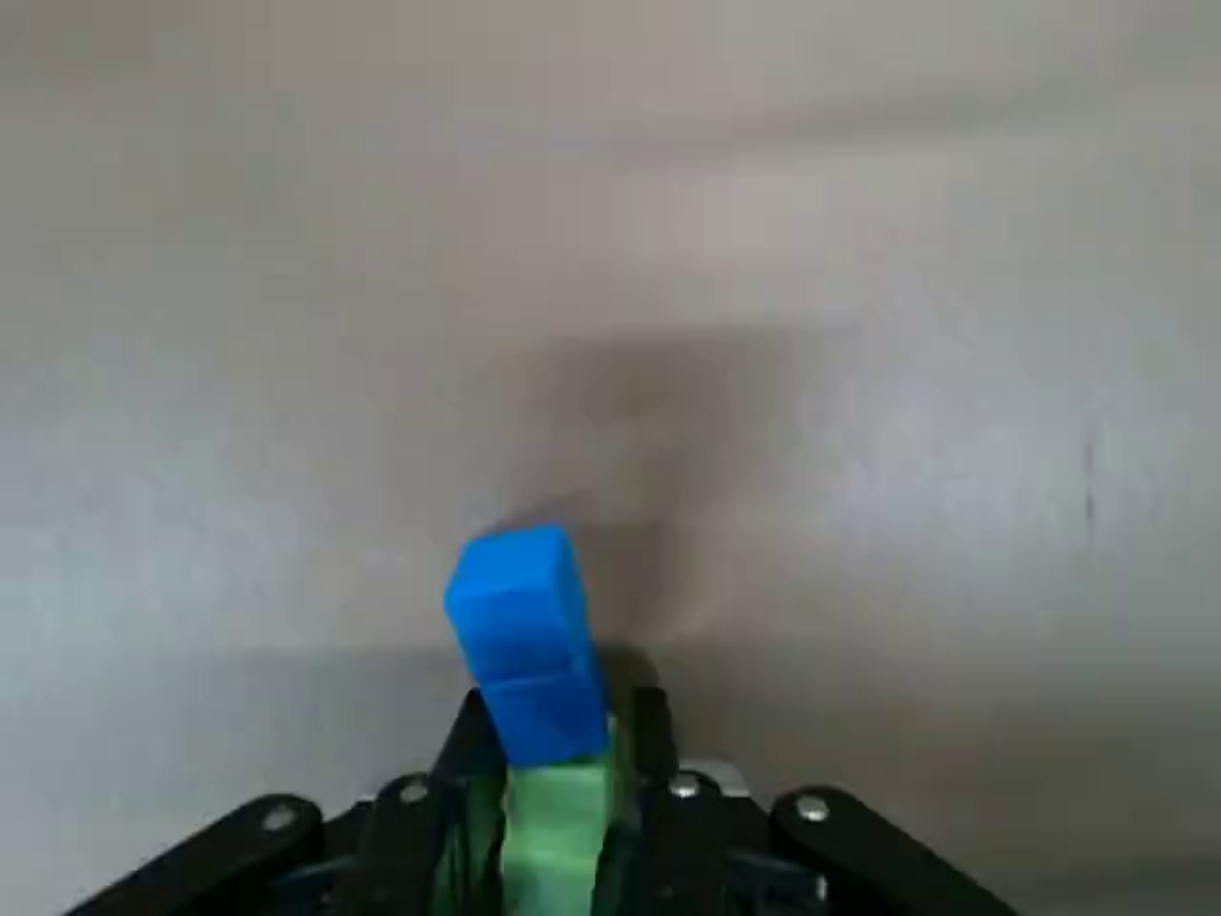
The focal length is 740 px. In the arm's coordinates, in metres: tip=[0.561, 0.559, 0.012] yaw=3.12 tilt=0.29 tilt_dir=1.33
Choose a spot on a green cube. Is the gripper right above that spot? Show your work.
Green cube: at (552, 821)
Where the gripper would land: (572, 720)
Gap right in the image: about 0.001 m
Gap up in the image: about 0.005 m, ignoring height (the point only appears below the landing spot because of the viewpoint)
Image right, in the arm's axes = (cos(yaw), sin(yaw)) = (cos(3.12), sin(3.12)) = (-1.000, 0.022)
Image up, in the arm's axes = (-sin(yaw), cos(yaw)) = (-0.022, -1.000)
Move = gap right * image right + gap up * image up = 0.001 * (-1.000, 0.022) + 0.005 * (-0.022, -1.000) = (-0.001, -0.005) m
Goal = tip + move = (0.561, 0.559) + (-0.001, -0.005) = (0.560, 0.554) m
Distance to move = sqrt((-0.001)^2 + (-0.005)^2) = 0.005 m
Lined up (within 0.02 m)? 0.005 < 0.02, so yes
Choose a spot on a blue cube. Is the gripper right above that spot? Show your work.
Blue cube: at (525, 642)
Where the gripper would land: (572, 720)
Gap right in the image: about -0.004 m
Gap up in the image: about 0.038 m
Image right, in the arm's axes = (cos(yaw), sin(yaw)) = (cos(3.12), sin(3.12)) = (-1.000, 0.022)
Image up, in the arm's axes = (-sin(yaw), cos(yaw)) = (-0.022, -1.000)
Move = gap right * image right + gap up * image up = -0.004 * (-1.000, 0.022) + 0.038 * (-0.022, -1.000) = (0.003, -0.038) m
Goal = tip + move = (0.561, 0.559) + (0.003, -0.038) = (0.564, 0.521) m
Distance to move = sqrt(0.003^2 + (-0.038)^2) = 0.038 m
Lined up (within 0.02 m)? 0.038 >= 0.02, so no
